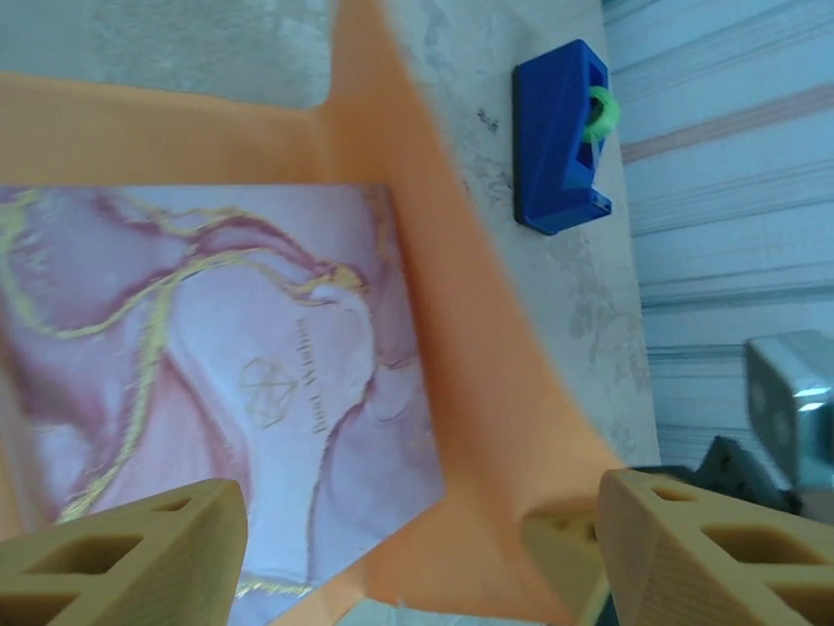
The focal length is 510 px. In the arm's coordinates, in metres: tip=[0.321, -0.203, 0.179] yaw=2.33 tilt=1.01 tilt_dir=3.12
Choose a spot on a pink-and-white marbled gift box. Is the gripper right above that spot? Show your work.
Pink-and-white marbled gift box: pixel (220, 380)
Where the gripper would land: (188, 458)
Error right in the image ≈ 0.008 m
Error up in the image ≈ 0.024 m
Image right, in the arm's axes = (cos(yaw), sin(yaw)) = (cos(2.33), sin(2.33)) = (-0.688, 0.725)
Image up, in the arm's axes = (-sin(yaw), cos(yaw)) = (-0.725, -0.688)
Move = error right × image right + error up × image up = 0.008 × (-0.688, 0.725) + 0.024 × (-0.725, -0.688) = (-0.023, -0.011) m
New position = tip + move = (0.321, -0.203) + (-0.023, -0.011) = (0.298, -0.214) m
Distance to move = √((-0.023)² + (-0.011)²) = 0.025 m
Lined up (within 0.02 m)? 0.025 ≥ 0.02, so no
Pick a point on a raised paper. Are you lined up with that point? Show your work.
Raised paper: pixel (450, 339)
Where the gripper would land: (188, 458)
Error right in the image ≈ 0.102 m
Error up in the image ≈ 0.045 m
Image right, in the arm's axes = (cos(yaw), sin(yaw)) = (cos(2.33), sin(2.33)) = (-0.688, 0.725)
Image up, in the arm's axes = (-sin(yaw), cos(yaw)) = (-0.725, -0.688)
Move = error right × image right + error up × image up = 0.102 × (-0.688, 0.725) + 0.045 × (-0.725, -0.688) = (-0.103, 0.043) m
New position = tip + move = (0.321, -0.203) + (-0.103, 0.043) = (0.218, -0.160) m
Distance to move = √((-0.103)² + 0.043²) = 0.112 m
Lined up (within 0.02 m)? 0.112 ≥ 0.02, so no
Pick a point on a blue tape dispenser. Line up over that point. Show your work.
Blue tape dispenser: pixel (560, 136)
Where the gripper would land: (188, 458)
Error right in the image ≈ 0.301 m
Error up in the image ≈ 0.241 m
Image right, in the arm's axes = (cos(yaw), sin(yaw)) = (cos(2.33), sin(2.33)) = (-0.688, 0.725)
Image up, in the arm's axes = (-sin(yaw), cos(yaw)) = (-0.725, -0.688)
Move = error right × image right + error up × image up = 0.301 × (-0.688, 0.725) + 0.241 × (-0.725, -0.688) = (-0.382, 0.052) m
New position = tip + move = (0.321, -0.203) + (-0.382, 0.052) = (-0.061, -0.151) m
Distance to move = √((-0.382)² + 0.052²) = 0.386 m
Already lined up (within 0.02 m)? 0.386 ≥ 0.02, so no
